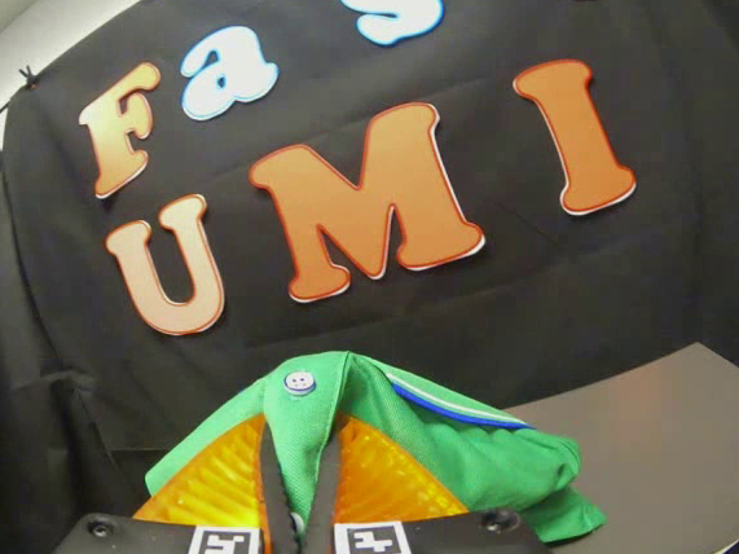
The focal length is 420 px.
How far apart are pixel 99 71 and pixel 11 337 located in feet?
3.09

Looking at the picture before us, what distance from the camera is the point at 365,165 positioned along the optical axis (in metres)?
0.81

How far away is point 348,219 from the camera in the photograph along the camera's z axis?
825 mm

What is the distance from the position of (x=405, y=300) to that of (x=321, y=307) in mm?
171

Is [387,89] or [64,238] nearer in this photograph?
[387,89]

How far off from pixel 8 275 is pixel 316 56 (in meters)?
1.06

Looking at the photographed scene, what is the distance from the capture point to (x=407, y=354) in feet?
2.75

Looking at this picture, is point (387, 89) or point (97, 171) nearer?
point (387, 89)

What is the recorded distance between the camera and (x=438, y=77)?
2.547 feet

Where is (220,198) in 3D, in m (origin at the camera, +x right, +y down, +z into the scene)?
(-0.325, -0.196, 0.875)

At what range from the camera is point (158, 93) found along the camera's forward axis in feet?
2.97

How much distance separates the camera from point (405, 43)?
0.79 metres

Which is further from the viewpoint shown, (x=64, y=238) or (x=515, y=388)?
(x=64, y=238)

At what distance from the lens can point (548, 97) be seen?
29.34 inches

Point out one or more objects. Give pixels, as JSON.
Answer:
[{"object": "green garment", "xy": [444, 445]}]

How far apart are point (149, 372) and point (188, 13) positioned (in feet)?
3.75

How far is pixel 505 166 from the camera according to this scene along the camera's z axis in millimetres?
775

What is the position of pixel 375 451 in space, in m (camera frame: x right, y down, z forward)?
(0.004, 0.058, 0.113)
